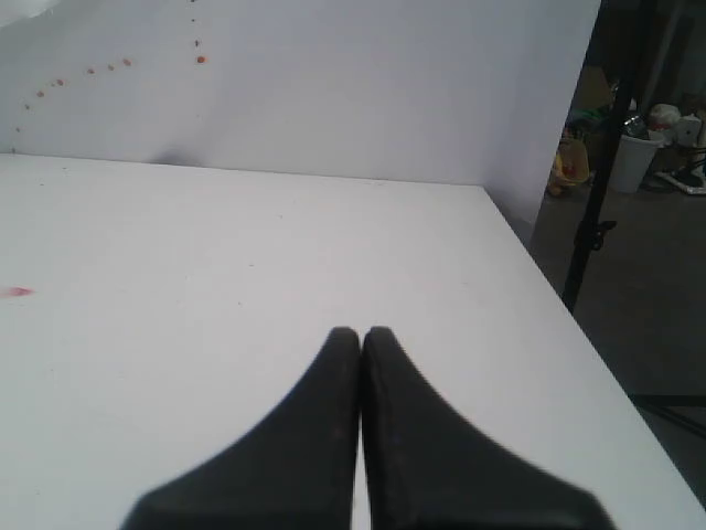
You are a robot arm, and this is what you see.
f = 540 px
Operator: Compare the depth of the spot at (39, 381) and the spot at (656, 373); which is closer to the camera?
Robot: spot at (39, 381)
Operator: depth of the spot at (597, 430)
Give it in inches. Number only.
Robot: 14.7
Operator: which of the spot at (645, 373) and the spot at (303, 351) does the camera see from farther away
Robot: spot at (645, 373)
Operator: Please report the distance between the lens and the spot at (557, 180). Give it in inches. Number only.
Robot: 107.4
Operator: In this picture, how far from the camera is the spot at (209, 368) (inches)? Number only.
Robot: 15.4
